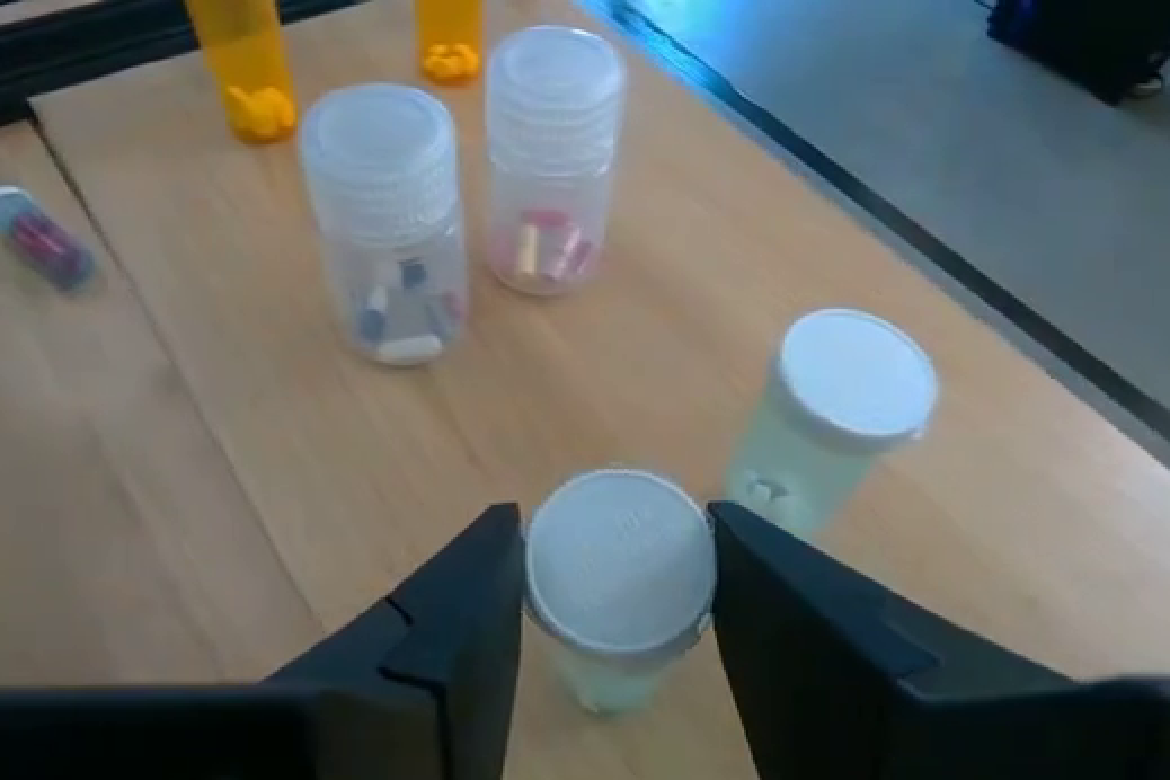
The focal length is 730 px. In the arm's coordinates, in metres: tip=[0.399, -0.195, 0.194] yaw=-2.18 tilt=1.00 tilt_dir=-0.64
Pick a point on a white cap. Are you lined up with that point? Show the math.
White cap: pixel (621, 542)
Where the gripper would land if lowered vertically: (626, 531)
Gap right in the image ≈ -0.002 m
Gap up in the image ≈ -0.006 m
Image right, in the arm's axes = (cos(yaw), sin(yaw)) = (cos(-2.18), sin(-2.18)) = (-0.572, -0.820)
Image up, in the arm's axes = (-sin(yaw), cos(yaw)) = (0.820, -0.572)
Move = gap right · image right + gap up · image up = -0.002 · (-0.572, -0.820) + (-0.006) · (0.820, -0.572) = (-0.004, 0.005) m
Target = tip + move = (0.399, -0.195) + (-0.004, 0.005) = (0.395, -0.190) m
Length of the move = √((-0.004)² + 0.005²) = 0.006 m
Lined up (within 0.02 m)? 0.006 < 0.02, so yes
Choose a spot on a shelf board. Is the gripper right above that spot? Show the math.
Shelf board: pixel (183, 476)
Where the gripper would land if lowered vertically: (626, 531)
Gap right in the image ≈ -0.167 m
Gap up in the image ≈ 0.119 m
Image right, in the arm's axes = (cos(yaw), sin(yaw)) = (cos(-2.18), sin(-2.18)) = (-0.572, -0.820)
Image up, in the arm's axes = (-sin(yaw), cos(yaw)) = (0.820, -0.572)
Move = gap right · image right + gap up · image up = -0.167 · (-0.572, -0.820) + 0.119 · (0.820, -0.572) = (0.193, 0.069) m
Target = tip + move = (0.399, -0.195) + (0.193, 0.069) = (0.592, -0.126) m
Length of the move = √(0.193² + 0.069²) = 0.205 m
Lined up (within 0.02 m)? 0.205 ≥ 0.02, so no
